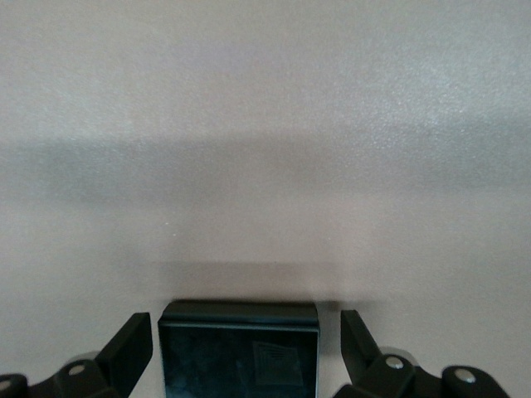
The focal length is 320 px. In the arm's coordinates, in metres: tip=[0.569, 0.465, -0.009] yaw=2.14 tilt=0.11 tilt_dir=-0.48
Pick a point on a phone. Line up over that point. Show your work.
Phone: at (238, 348)
Spot straight below the gripper: (246, 317)
Offset right in the picture ≈ 0.000 m
Offset up in the picture ≈ -0.001 m
Picture right, in the arm's axes = (cos(yaw), sin(yaw)) = (cos(2.14), sin(2.14)) = (-0.539, 0.842)
Picture up, in the arm's axes = (-sin(yaw), cos(yaw)) = (-0.842, -0.539)
Move = offset right * picture right + offset up * picture up = 0.000 * (-0.539, 0.842) + (-0.001) * (-0.842, -0.539) = (0.001, 0.001) m
Goal = tip + move = (0.569, 0.465) + (0.001, 0.001) = (0.570, 0.466) m
Distance to move = sqrt(0.001^2 + 0.001^2) = 0.001 m
Lined up before moving (within 0.02 m)? 0.001 < 0.02, so yes
